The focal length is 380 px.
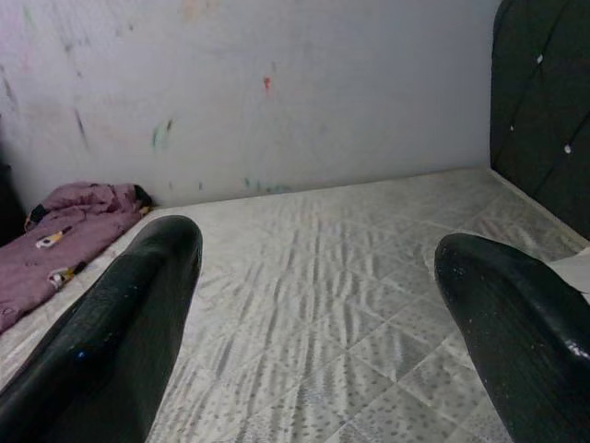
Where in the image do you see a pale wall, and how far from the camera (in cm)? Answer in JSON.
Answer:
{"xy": [277, 91], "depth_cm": 126.3}

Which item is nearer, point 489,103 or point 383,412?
point 383,412

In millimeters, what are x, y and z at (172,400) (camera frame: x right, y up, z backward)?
(-194, -284, -589)

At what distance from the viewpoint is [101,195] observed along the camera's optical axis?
1406 mm

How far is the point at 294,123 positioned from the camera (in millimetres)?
1298

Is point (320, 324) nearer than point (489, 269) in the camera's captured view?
No

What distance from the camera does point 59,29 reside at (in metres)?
1.272

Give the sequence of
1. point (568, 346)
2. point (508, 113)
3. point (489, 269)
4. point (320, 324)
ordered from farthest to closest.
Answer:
point (508, 113)
point (320, 324)
point (489, 269)
point (568, 346)

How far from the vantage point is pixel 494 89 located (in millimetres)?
1135

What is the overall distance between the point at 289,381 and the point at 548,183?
77.5 cm

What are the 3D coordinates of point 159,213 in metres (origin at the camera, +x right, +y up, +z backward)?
(-0.521, 0.025, -1.425)

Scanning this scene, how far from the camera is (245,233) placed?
1.122 m

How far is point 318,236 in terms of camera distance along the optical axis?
1016mm

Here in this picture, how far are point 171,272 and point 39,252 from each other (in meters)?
1.378

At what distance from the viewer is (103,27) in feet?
4.107

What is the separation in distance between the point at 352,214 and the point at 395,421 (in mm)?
677

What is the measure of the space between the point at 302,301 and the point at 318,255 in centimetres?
18.3

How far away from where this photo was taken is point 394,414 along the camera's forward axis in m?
0.504
